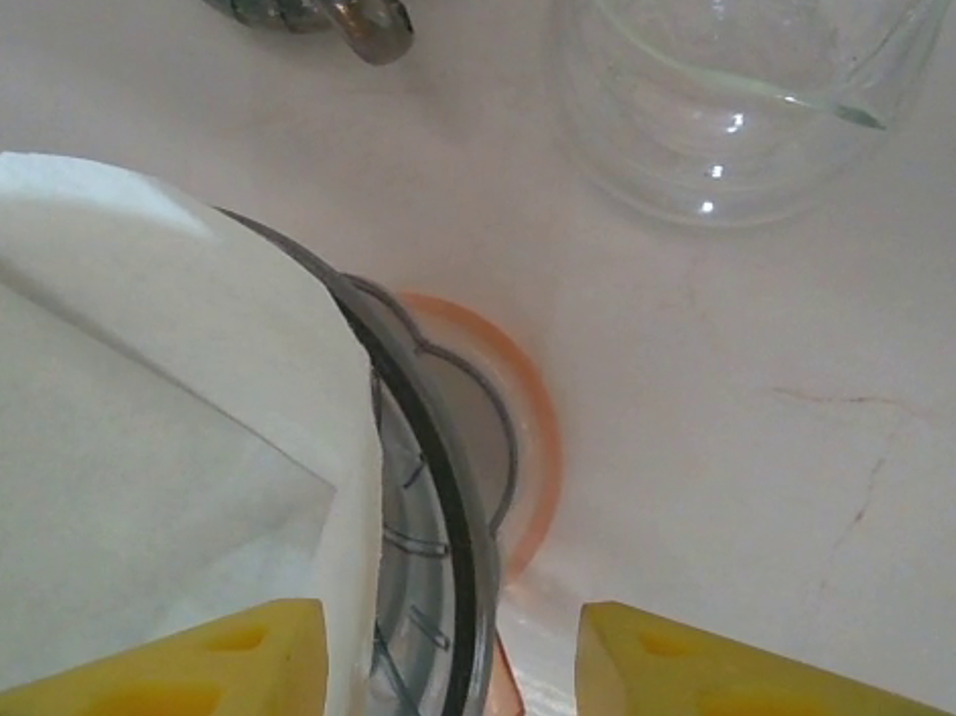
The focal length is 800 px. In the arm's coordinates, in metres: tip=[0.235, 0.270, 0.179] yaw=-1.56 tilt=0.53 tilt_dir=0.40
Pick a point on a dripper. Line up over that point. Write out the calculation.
Dripper: pixel (429, 540)
Where the gripper would land: (459, 628)
Gap right in the image ≈ -0.005 m
Gap up in the image ≈ 0.010 m
Image right, in the arm's axes = (cos(yaw), sin(yaw)) = (cos(-1.56), sin(-1.56)) = (0.011, -1.000)
Image up, in the arm's axes = (-sin(yaw), cos(yaw)) = (1.000, 0.011)
Move = gap right × image right + gap up × image up = -0.005 × (0.011, -1.000) + 0.010 × (1.000, 0.011) = (0.010, 0.005) m
New position = tip + move = (0.235, 0.270) + (0.010, 0.005) = (0.245, 0.275) m
Length of the move = √(0.010² + 0.005²) = 0.011 m
Lined up already (within 0.02 m)? 0.011 < 0.02, so yes
